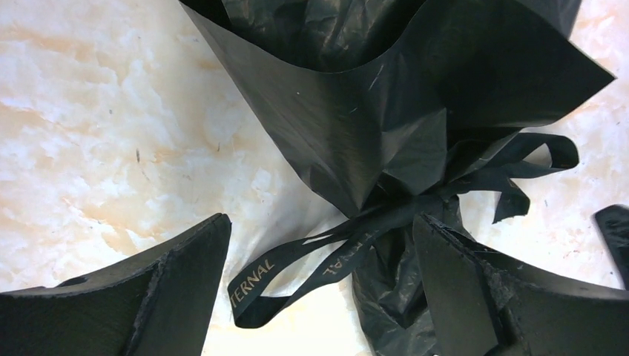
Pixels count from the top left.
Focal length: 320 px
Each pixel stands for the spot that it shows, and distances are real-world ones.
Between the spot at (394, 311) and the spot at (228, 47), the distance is 0.21 m.
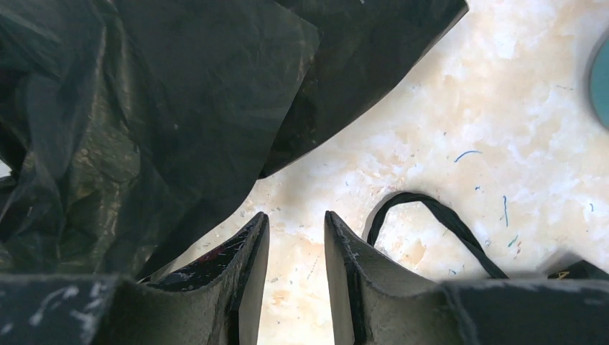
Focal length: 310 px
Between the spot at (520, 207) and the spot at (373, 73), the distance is 0.16 m.
